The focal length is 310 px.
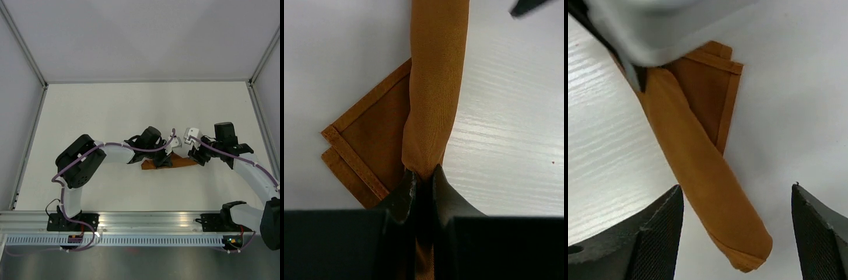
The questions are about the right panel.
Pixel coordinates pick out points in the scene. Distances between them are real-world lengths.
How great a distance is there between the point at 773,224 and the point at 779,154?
0.185 feet

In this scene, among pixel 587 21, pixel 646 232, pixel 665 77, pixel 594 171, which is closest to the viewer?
pixel 646 232

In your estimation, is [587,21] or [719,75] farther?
[719,75]

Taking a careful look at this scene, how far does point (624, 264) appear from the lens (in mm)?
76

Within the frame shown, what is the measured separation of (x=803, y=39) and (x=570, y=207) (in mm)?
219

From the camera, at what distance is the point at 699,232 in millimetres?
233

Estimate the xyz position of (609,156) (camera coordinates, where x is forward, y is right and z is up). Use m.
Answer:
(0.229, -0.071, -0.012)

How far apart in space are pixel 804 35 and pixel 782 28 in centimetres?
1.9

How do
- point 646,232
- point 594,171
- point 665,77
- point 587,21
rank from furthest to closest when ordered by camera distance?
point 594,171 → point 665,77 → point 587,21 → point 646,232

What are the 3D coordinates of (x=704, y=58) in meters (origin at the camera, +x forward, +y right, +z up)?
(0.234, -0.002, 0.061)

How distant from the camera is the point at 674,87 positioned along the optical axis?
208 millimetres

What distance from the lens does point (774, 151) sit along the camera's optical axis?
9.39 inches

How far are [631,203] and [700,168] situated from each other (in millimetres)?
66

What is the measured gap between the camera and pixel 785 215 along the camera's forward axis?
0.781 feet

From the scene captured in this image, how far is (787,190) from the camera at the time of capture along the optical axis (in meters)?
0.238

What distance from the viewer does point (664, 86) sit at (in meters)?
0.205

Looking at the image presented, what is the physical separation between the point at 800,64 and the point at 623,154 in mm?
154

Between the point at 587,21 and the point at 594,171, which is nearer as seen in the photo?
the point at 587,21

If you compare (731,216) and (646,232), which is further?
(731,216)

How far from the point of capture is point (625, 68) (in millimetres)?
204

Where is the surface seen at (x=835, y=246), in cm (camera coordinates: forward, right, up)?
(8.0, 3.5, -3.0)

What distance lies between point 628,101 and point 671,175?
0.063 metres

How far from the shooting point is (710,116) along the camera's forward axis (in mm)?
235
